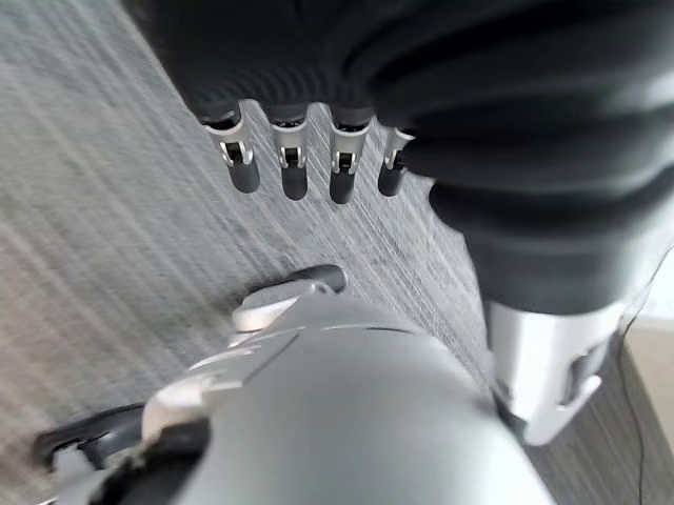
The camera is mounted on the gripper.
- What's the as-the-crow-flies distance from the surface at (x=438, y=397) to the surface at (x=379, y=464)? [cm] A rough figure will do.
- Roughly 4 centimetres.
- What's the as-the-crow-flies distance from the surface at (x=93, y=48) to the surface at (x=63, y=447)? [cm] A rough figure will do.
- Roughly 60 centimetres.
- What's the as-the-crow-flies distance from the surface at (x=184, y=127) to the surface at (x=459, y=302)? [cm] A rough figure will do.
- Roughly 63 centimetres.
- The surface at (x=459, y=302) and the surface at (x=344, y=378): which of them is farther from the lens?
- The surface at (x=459, y=302) is the farther one.
